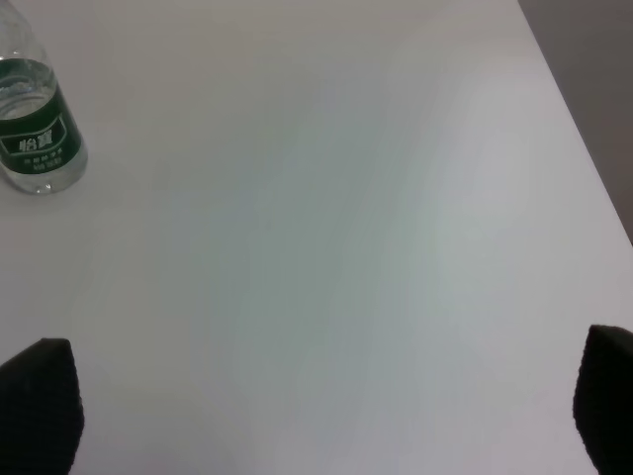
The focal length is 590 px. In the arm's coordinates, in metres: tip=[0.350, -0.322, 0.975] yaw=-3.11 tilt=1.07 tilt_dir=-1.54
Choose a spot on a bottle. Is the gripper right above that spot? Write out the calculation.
Bottle: pixel (37, 129)
Where the gripper would land: below the image
Gap right in the image ≈ -0.179 m
Gap up in the image ≈ 0.247 m
Image right, in the arm's axes = (cos(yaw), sin(yaw)) = (cos(-3.11), sin(-3.11)) = (-1.000, -0.032)
Image up, in the arm's axes = (-sin(yaw), cos(yaw)) = (0.032, -1.000)
Move = gap right · image right + gap up · image up = -0.179 · (-1.000, -0.032) + 0.247 · (0.032, -1.000) = (0.187, -0.241) m
Target = tip + move = (0.350, -0.322) + (0.187, -0.241) = (0.537, -0.563) m
Length of the move = √(0.187² + (-0.241)²) = 0.305 m
Lined up (within 0.02 m)? 0.305 ≥ 0.02, so no
